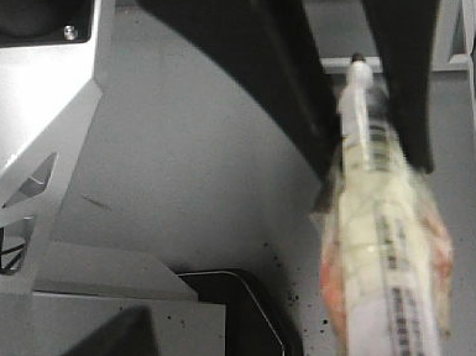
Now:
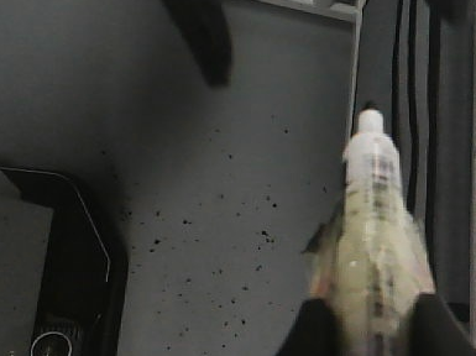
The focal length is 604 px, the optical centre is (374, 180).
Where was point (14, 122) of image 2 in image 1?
[190, 232]
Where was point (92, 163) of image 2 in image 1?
[258, 256]
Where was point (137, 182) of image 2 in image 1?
[299, 267]
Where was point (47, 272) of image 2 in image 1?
out of view
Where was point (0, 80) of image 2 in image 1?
[174, 198]
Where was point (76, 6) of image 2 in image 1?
[225, 119]
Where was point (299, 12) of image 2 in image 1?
hidden
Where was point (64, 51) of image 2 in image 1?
[222, 160]
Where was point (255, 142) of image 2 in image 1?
hidden
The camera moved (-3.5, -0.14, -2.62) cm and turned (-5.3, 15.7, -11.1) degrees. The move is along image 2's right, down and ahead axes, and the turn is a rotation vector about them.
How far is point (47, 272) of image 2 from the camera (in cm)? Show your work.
In image 1: out of view, so can't triangulate
Depth ~ 81.1 cm
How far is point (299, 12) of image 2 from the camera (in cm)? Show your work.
In image 1: hidden, so can't triangulate
Depth ~ 122.2 cm
